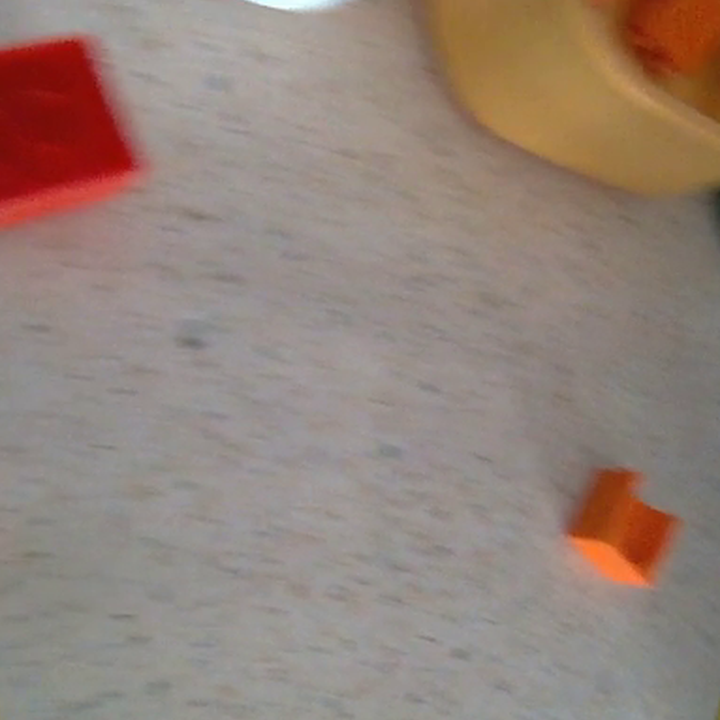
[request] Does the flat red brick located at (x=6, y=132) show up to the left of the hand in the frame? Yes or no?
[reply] yes
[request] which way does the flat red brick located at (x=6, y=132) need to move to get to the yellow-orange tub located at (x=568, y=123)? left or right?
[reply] right
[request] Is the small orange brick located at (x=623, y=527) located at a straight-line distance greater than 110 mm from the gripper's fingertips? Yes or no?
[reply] yes
